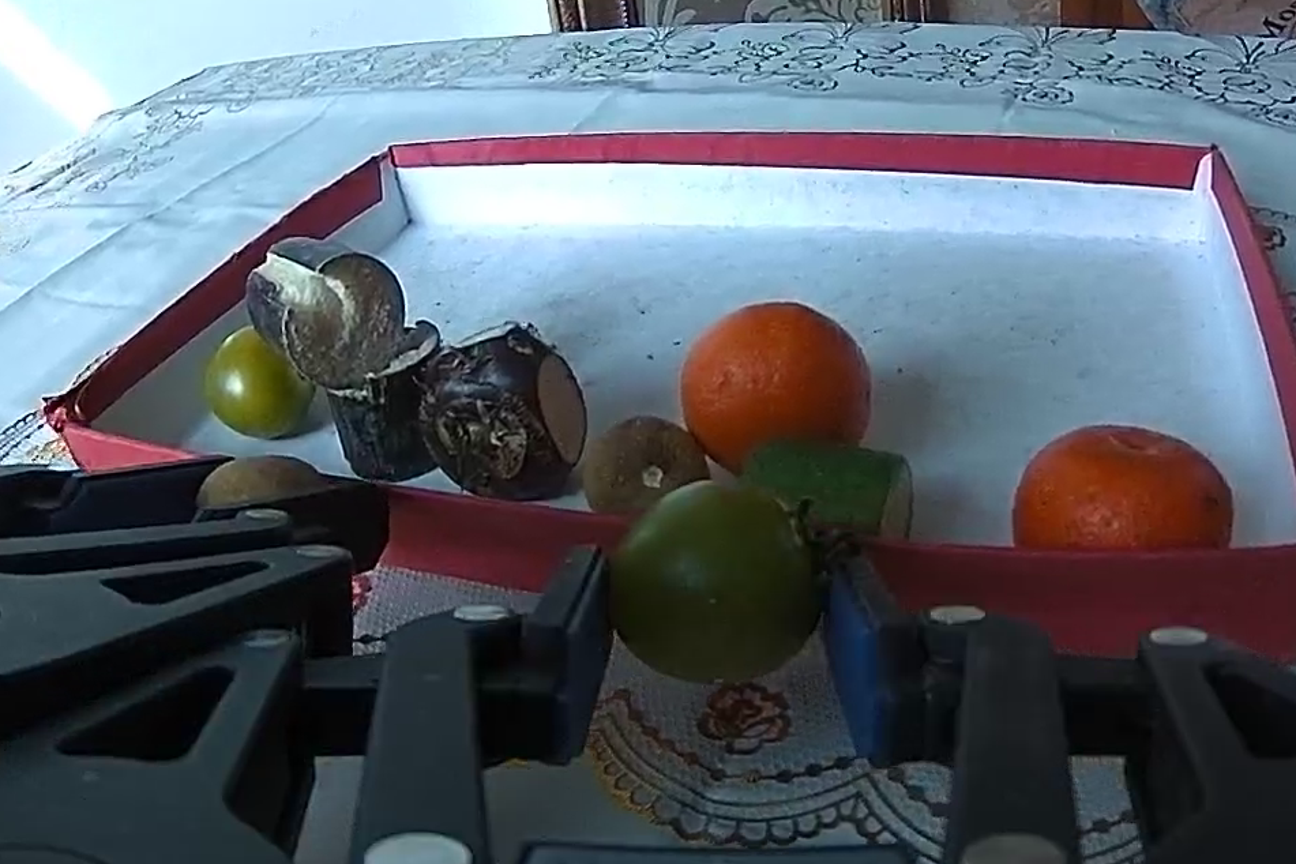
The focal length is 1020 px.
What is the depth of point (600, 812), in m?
0.169
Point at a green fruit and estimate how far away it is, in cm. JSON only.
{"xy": [712, 581], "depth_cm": 13.1}
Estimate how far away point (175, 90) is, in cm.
76.3
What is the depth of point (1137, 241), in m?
0.317
